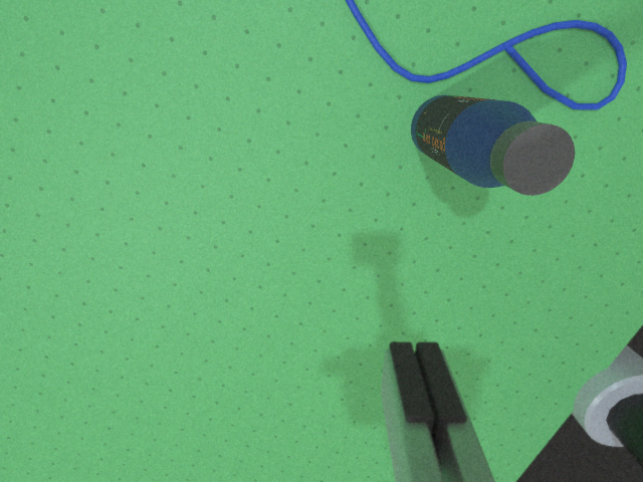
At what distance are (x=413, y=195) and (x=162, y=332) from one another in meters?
0.248

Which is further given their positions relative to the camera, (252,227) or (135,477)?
(135,477)

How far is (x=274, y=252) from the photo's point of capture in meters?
0.324

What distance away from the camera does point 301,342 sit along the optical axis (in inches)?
14.13

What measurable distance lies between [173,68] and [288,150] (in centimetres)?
9.6

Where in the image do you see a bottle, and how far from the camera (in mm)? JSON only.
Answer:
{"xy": [493, 143], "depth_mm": 178}

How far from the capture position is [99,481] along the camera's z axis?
41.9cm

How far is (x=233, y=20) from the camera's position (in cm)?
26.1

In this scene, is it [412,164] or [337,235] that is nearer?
[412,164]

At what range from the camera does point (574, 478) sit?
1668mm

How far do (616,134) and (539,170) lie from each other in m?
0.189

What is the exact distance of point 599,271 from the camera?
33.9 centimetres

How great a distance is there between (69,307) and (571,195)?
0.427 meters

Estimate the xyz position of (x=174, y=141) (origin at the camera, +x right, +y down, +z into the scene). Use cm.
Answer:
(-10.8, -7.3, 28.9)

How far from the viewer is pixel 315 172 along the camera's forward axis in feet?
0.985

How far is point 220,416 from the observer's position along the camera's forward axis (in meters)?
0.389

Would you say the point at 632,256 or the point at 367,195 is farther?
the point at 632,256

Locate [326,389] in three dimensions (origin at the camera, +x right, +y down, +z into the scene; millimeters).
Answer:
(4, 143, 380)
